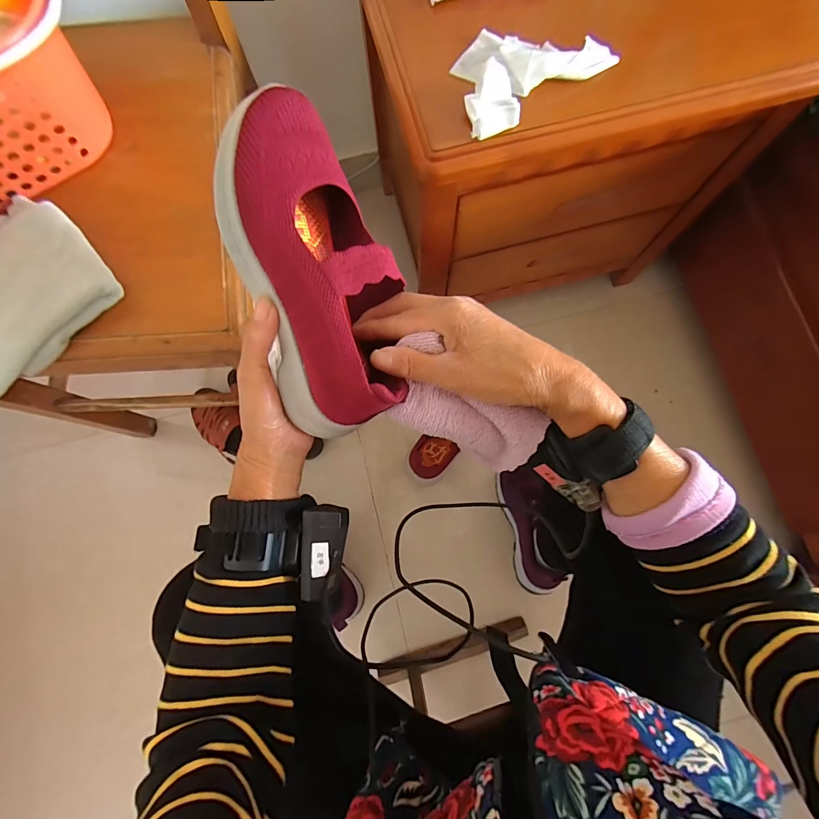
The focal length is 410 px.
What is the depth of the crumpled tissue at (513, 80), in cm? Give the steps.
Endpoints: (471, 136), (610, 49)
Real span ≈ 15.8 cm
Span in the image = √((610 - 471)² + (136 - 49)²) = 164 px
Depth = focal length · real span / span in the image = 410 · 15.8 / 164 = 39.5 cm
